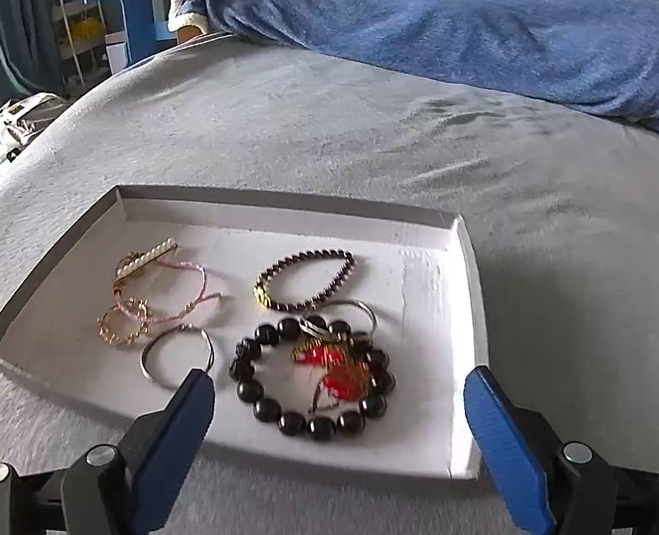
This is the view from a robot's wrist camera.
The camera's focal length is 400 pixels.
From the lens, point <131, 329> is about 0.237 meters away.
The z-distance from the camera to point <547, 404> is 0.201 meters.
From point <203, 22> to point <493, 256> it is 0.896 meters.
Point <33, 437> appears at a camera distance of 0.174 meters.
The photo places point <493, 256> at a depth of 0.301 meters.
